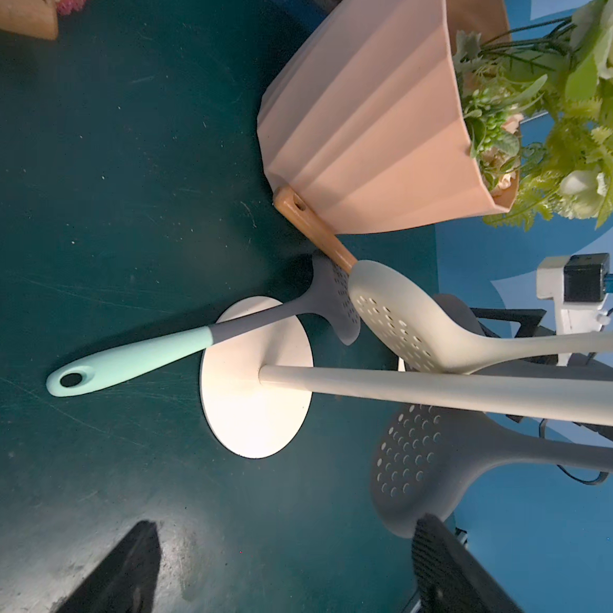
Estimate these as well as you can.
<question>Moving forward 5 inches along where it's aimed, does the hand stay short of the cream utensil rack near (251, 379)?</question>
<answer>yes</answer>
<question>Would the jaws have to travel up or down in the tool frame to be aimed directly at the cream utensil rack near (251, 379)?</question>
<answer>down</answer>
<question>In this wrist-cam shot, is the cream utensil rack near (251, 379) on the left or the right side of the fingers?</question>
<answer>left</answer>
